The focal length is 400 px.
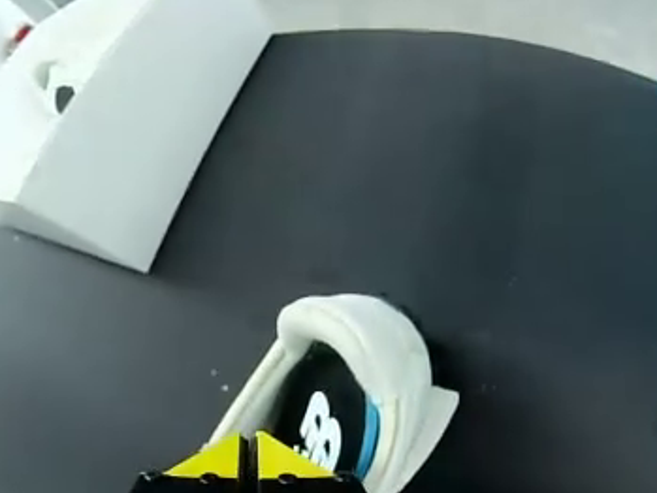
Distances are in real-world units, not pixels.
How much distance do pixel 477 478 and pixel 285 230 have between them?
20.9 cm

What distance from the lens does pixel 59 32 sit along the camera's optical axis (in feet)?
1.376

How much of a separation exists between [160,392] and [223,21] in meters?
0.334

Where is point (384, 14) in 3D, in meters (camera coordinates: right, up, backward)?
(0.300, 1.052, -1.586)

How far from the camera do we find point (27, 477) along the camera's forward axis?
0.258m

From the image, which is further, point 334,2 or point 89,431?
point 334,2

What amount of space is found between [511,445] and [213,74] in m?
0.370

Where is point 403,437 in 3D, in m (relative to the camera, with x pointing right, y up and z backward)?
(0.028, -0.065, -0.126)

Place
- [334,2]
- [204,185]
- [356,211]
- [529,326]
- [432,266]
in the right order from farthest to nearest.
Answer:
[334,2]
[204,185]
[356,211]
[432,266]
[529,326]

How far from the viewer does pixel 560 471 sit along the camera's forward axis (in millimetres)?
171

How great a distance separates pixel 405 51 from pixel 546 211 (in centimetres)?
19.6

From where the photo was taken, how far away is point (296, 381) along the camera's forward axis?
6.51 inches

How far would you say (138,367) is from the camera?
274 millimetres

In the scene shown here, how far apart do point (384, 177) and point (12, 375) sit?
427 millimetres

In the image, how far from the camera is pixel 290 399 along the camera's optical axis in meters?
0.167

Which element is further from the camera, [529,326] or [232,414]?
[529,326]

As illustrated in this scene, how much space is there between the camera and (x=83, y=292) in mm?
329

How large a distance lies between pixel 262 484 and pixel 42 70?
0.596m

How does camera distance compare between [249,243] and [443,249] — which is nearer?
[443,249]

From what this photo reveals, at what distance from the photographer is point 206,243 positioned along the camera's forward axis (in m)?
0.306

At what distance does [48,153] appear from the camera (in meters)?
0.205

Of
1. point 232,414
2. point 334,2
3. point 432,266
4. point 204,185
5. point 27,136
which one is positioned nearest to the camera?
point 232,414

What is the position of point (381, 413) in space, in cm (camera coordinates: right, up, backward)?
(1.9, -5.5, -12.5)
